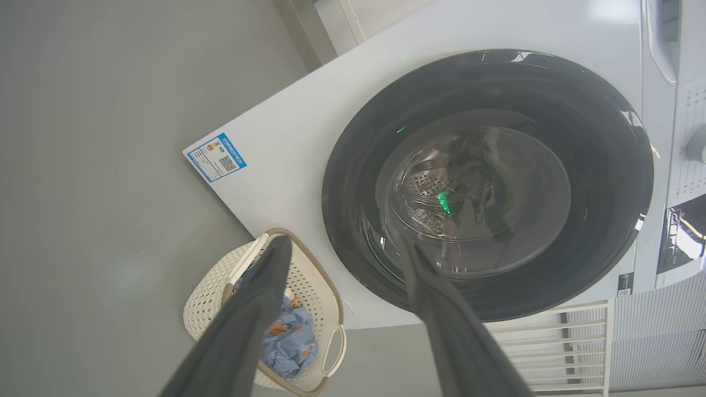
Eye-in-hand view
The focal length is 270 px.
The surface at x=408, y=92 is how far from the camera? Reply in plain English.
Answer:
0.337 metres or so.
I want to know how far the surface at x=393, y=137 is from the camera. Reply in plain English.
Answer:
Depth: 0.384 metres.
I'd like the distance from the camera to the surface at x=207, y=143. Reply in plain English.
Answer:
Somewhere near 0.466 metres.
Which would the camera see as farther away: the surface at x=286, y=115 or the surface at x=473, y=298? Reply in plain English.
Answer:
The more distant is the surface at x=473, y=298.
